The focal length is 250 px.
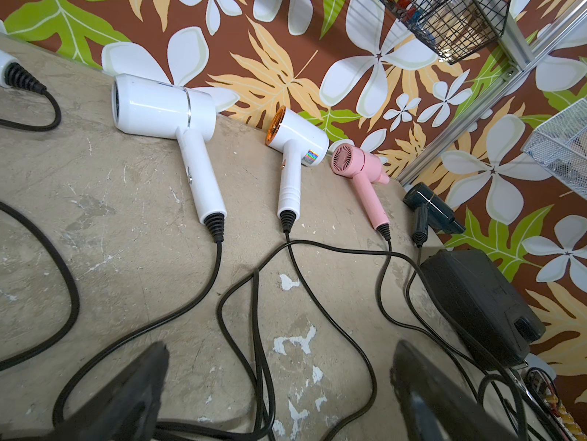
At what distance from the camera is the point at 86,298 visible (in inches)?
7.52

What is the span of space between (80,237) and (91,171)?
82 mm

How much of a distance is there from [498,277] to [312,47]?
0.594m

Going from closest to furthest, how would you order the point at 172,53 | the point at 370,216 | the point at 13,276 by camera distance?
the point at 13,276 → the point at 172,53 → the point at 370,216

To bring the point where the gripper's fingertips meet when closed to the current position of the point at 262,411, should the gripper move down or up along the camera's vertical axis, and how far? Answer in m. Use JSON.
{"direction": "down", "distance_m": 0.104}

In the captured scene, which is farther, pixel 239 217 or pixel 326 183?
pixel 326 183

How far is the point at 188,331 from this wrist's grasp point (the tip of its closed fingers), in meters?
0.159

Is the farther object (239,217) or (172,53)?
(172,53)

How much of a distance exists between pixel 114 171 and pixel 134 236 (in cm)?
8.5

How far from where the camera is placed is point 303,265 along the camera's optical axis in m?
0.347

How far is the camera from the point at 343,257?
409 millimetres

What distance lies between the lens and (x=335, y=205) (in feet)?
1.627

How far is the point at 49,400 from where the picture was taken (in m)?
0.152

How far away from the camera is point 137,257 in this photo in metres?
0.231

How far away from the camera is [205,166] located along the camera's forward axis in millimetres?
303

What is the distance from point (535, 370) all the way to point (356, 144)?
58.2 cm

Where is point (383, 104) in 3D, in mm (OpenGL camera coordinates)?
(223, 270, -622)

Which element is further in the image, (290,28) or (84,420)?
(290,28)

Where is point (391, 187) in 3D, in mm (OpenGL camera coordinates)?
(285, 92, -733)

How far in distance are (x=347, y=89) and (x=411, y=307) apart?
1.448 ft

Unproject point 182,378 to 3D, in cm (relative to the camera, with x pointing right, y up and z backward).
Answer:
(-8.9, -11.9, -19.7)

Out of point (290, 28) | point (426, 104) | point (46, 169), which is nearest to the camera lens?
point (46, 169)

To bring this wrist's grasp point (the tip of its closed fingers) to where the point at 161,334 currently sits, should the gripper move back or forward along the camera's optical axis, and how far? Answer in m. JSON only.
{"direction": "forward", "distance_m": 0.110}

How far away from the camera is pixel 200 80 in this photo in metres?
0.452

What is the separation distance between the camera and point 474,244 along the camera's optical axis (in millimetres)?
693

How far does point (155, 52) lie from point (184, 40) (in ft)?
0.172

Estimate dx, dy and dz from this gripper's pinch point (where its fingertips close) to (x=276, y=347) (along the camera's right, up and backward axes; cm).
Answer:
(-1.4, -7.3, -15.9)
